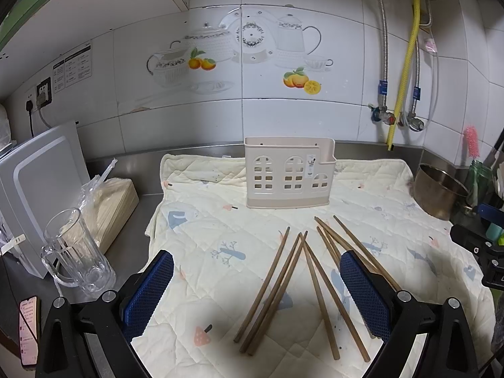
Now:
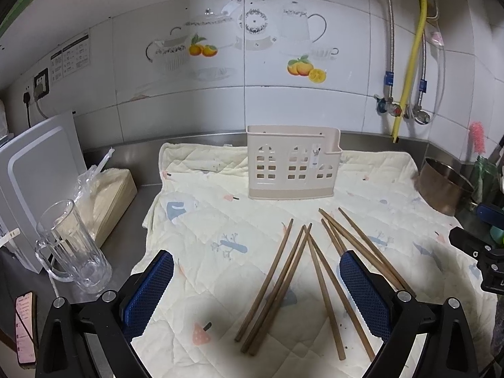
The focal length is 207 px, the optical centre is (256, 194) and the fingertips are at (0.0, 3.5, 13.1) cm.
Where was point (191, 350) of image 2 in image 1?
[193, 351]
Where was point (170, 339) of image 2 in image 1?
[172, 341]
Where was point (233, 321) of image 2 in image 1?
[232, 324]
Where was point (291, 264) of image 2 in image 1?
[287, 270]
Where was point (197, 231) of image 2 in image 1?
[198, 239]
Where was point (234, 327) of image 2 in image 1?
[233, 329]
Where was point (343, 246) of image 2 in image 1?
[337, 252]
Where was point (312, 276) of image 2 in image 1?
[308, 281]
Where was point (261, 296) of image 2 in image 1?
[258, 300]
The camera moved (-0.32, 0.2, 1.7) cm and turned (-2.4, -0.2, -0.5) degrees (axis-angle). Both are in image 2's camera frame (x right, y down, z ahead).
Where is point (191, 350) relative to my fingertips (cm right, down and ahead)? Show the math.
Match in image 1: (193, 351)
Lens distortion: too large to triangulate
Estimated depth ≈ 17.7 cm
Right of the camera ≈ -7.4 cm
Down from the camera ≈ 17.9 cm
From the fingertips = (right, down, depth) - fingertips = (-7.4, 17.9, 17.7) - (0.0, 3.5, 13.1) = (-7.4, 14.4, 4.6) cm
Would the fingertips close on that exact spot? no
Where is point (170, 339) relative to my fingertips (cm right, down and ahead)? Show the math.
Match in image 1: (172, 341)
Lens distortion: too large to triangulate
Estimated depth ≈ 18.5 cm
Right of the camera ≈ -10.3 cm
Down from the camera ≈ 17.4 cm
From the fingertips = (right, down, depth) - fingertips = (-10.3, 17.4, 18.5) - (0.0, 3.5, 13.1) = (-10.3, 13.9, 5.4) cm
Would the fingertips close on that exact spot? no
